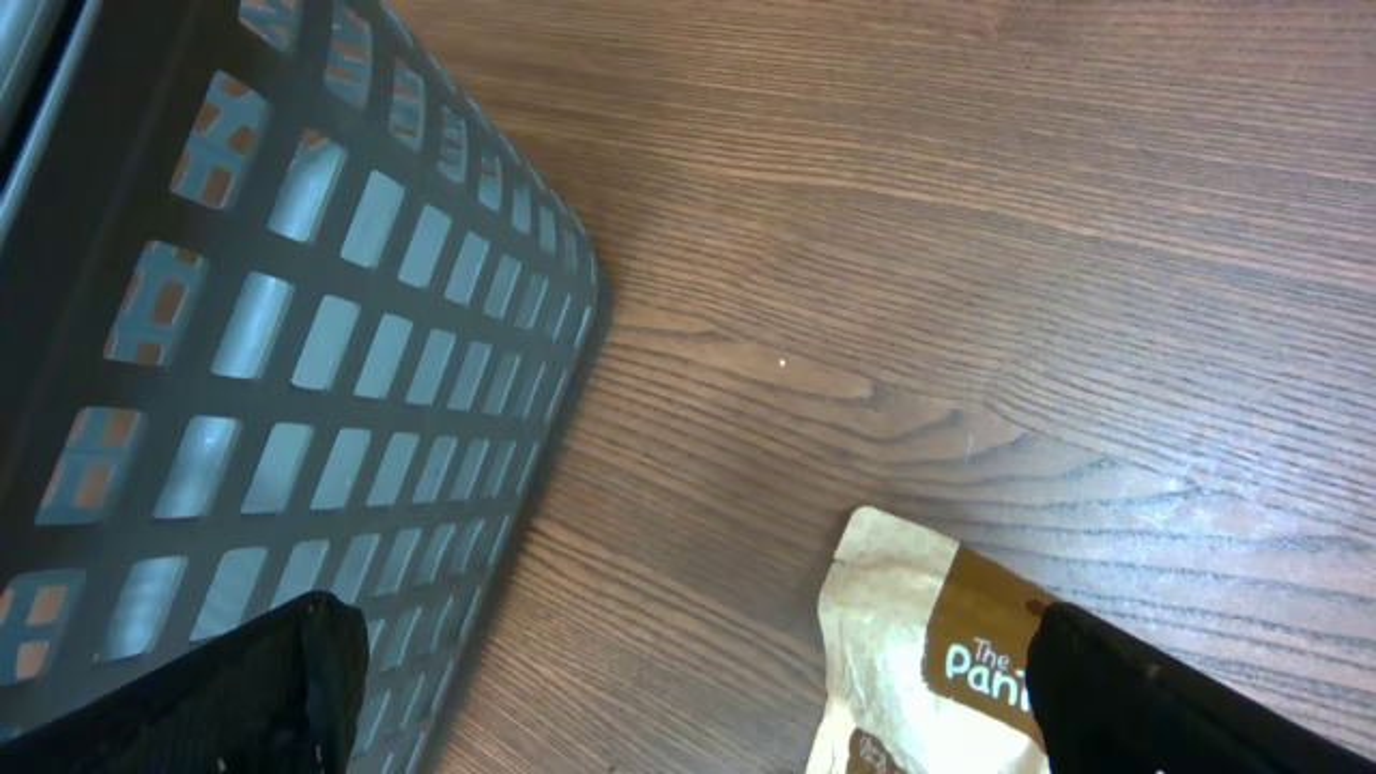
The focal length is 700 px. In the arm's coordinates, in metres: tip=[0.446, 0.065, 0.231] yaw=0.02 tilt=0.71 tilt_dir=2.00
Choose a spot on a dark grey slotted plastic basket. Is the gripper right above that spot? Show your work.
Dark grey slotted plastic basket: at (308, 299)
Where the gripper would land: (847, 557)
Gap right in the picture ≈ -0.113 m
Gap up in the picture ≈ 0.068 m
Picture right, in the arm's axes = (cos(yaw), sin(yaw)) = (cos(0.02), sin(0.02)) = (1.000, 0.020)
Picture up, in the arm's axes = (-sin(yaw), cos(yaw)) = (-0.020, 1.000)
Move = gap right × picture right + gap up × picture up = -0.113 × (1.000, 0.020) + 0.068 × (-0.020, 1.000) = (-0.114, 0.066) m
Target = tip + move = (0.446, 0.065) + (-0.114, 0.066) = (0.332, 0.131) m
Length of the move = √((-0.114)² + 0.066²) = 0.132 m
Lined up (within 0.02 m)? 0.132 ≥ 0.02, so no
